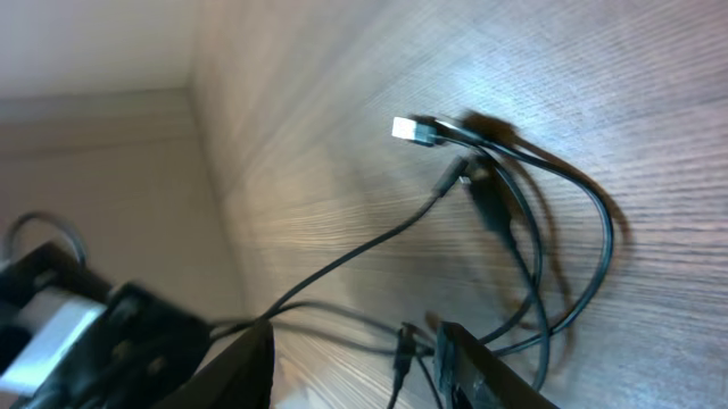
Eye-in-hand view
(1) Need the vertical delta between the gripper's pointing axis and the silver-tipped plug at 407,130 in gripper coordinates. A rough figure will do. Use a full sentence.
Solution: In tool coordinates, the vertical delta from the gripper's pointing axis to the silver-tipped plug at 407,130 is 0.02 meters up.
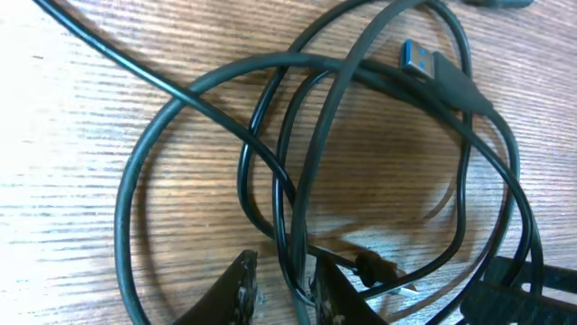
(2) Need the vertical delta between the gripper's pointing axis and the blue plug at 424,59 in gripper coordinates. A rough figure will do. Use a full sentence.
Solution: In tool coordinates, the vertical delta from the gripper's pointing axis to the blue plug at 424,59 is 0.06 meters up.
